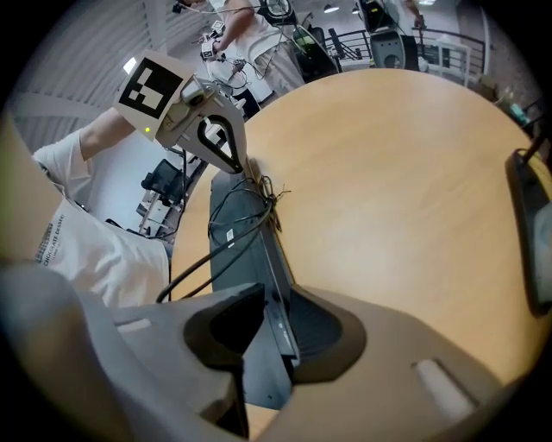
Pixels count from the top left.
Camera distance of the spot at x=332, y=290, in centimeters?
11.8 cm.
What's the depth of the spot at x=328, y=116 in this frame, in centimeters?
23.3 cm.
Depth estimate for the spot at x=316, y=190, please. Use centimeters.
17.5 cm.
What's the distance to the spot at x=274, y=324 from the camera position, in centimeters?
10.9 cm.
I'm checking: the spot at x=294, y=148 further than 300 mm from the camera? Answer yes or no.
No.
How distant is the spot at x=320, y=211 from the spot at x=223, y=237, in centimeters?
13.8 cm.
